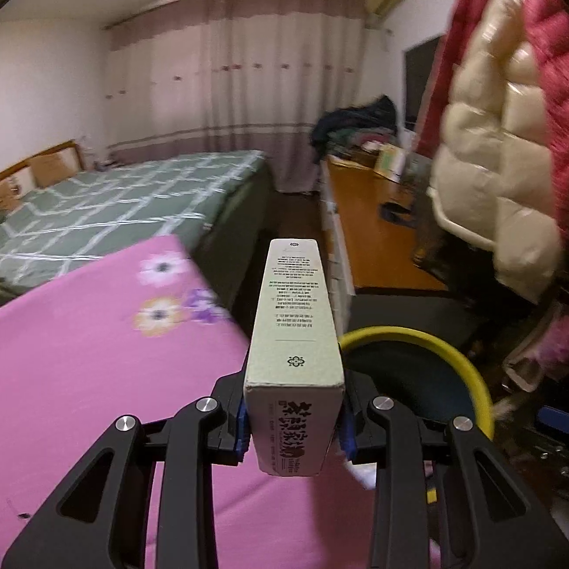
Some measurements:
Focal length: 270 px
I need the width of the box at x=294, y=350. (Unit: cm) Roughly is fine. 3
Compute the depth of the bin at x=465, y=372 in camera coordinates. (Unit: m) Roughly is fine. 0.29
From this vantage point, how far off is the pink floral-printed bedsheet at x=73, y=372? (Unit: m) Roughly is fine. 0.21
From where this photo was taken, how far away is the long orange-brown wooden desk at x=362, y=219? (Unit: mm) 938
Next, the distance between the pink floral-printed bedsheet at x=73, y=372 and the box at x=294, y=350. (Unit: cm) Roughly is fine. 28
